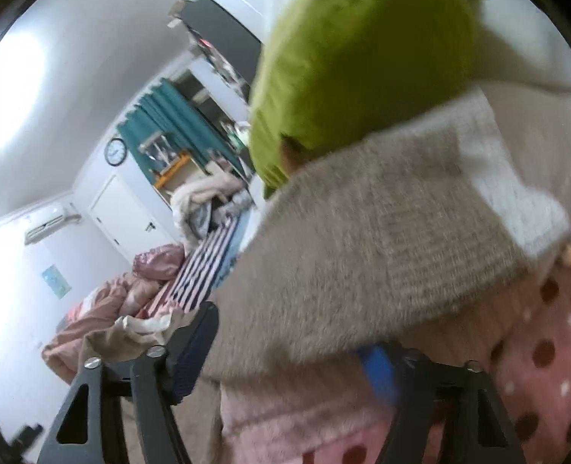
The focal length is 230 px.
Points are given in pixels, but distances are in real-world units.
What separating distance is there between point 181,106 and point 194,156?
74.0cm

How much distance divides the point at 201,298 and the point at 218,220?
1.431 meters

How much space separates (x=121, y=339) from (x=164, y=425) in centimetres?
55.5

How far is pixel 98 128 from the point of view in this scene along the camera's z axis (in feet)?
7.376

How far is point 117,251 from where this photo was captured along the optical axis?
311.5cm

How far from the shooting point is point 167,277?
111.5cm

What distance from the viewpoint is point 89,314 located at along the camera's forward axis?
29.45 inches

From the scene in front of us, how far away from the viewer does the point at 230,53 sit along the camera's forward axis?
116.3 cm

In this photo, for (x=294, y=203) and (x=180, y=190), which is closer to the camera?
(x=294, y=203)

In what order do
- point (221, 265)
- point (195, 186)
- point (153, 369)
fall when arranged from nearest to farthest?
1. point (153, 369)
2. point (221, 265)
3. point (195, 186)

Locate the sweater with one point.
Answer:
(362, 254)

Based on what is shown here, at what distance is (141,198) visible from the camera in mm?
2930

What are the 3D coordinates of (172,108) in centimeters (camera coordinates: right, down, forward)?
(-146.3, -164.5, 250.0)

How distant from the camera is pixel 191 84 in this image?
2.539 meters

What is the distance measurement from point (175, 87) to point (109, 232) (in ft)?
8.098

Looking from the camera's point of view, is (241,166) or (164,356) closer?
(164,356)

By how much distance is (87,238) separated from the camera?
2633 millimetres

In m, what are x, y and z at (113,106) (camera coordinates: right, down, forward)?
(-2.264, -1.731, 2.146)
